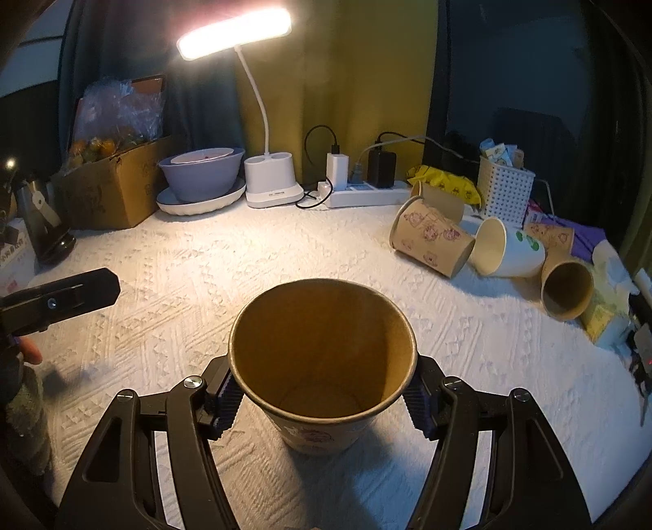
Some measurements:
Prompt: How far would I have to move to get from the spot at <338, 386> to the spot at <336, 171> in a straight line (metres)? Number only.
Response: 0.351

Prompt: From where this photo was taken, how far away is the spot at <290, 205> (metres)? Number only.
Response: 0.420

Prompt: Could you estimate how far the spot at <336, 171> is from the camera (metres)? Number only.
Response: 0.404

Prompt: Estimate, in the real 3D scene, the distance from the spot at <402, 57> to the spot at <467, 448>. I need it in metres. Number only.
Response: 0.494

